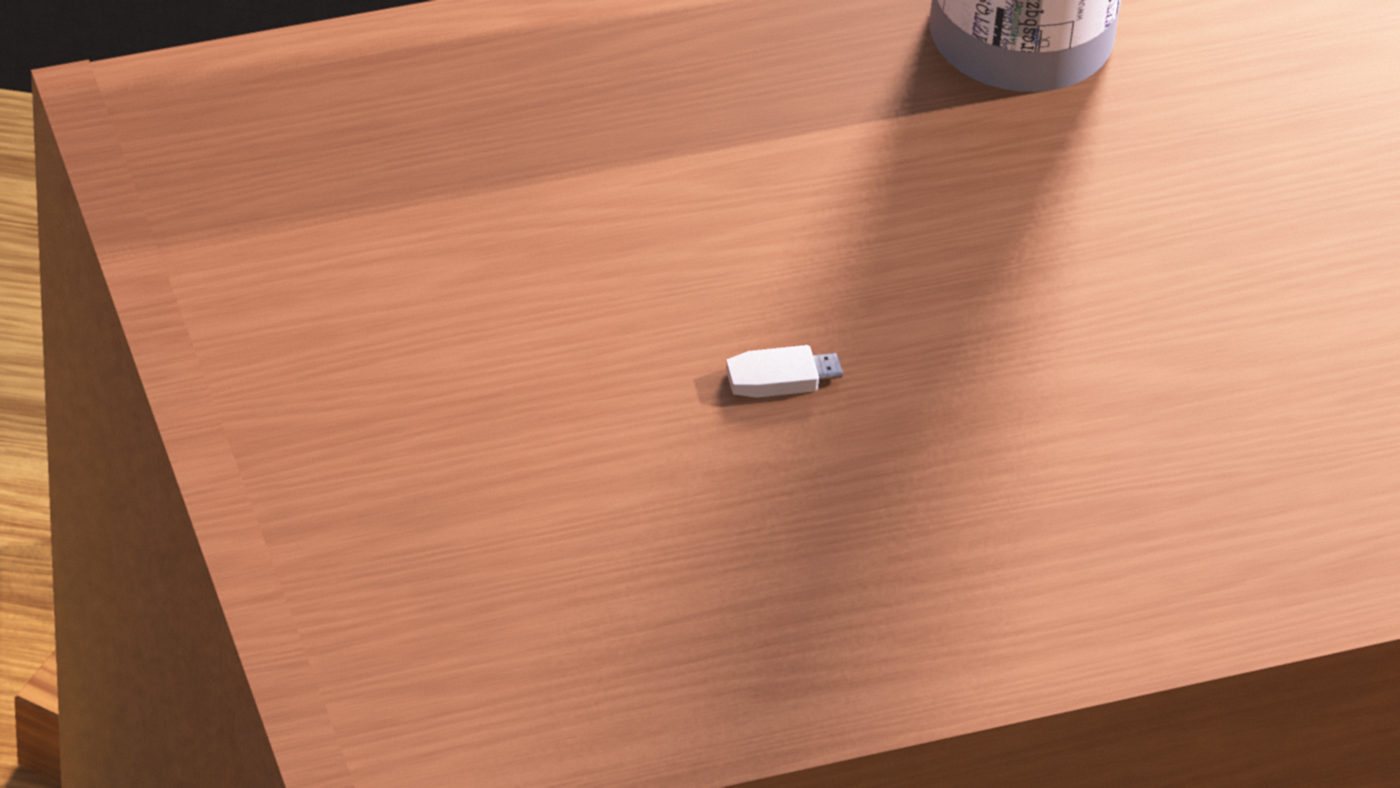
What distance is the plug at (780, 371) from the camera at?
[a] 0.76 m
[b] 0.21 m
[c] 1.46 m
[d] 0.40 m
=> c
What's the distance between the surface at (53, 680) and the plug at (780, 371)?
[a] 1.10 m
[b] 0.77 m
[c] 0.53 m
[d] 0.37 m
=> c
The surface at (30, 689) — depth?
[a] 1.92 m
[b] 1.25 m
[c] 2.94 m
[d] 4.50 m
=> a
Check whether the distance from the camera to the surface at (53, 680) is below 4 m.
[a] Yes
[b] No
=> a
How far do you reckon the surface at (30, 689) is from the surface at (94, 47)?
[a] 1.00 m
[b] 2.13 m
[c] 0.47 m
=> c
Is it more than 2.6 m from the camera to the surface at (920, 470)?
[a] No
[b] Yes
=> a
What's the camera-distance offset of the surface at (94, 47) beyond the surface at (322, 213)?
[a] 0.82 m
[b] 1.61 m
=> a
